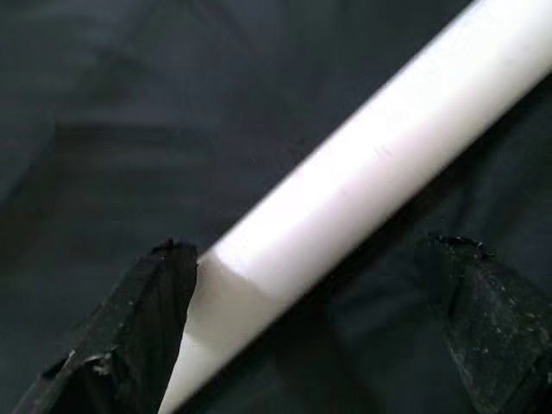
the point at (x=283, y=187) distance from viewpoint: 4 inches
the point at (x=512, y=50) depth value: 4 inches
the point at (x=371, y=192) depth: 4 inches
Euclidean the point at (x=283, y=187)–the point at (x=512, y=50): 3 inches
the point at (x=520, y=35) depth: 4 inches
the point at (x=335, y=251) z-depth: 4 inches
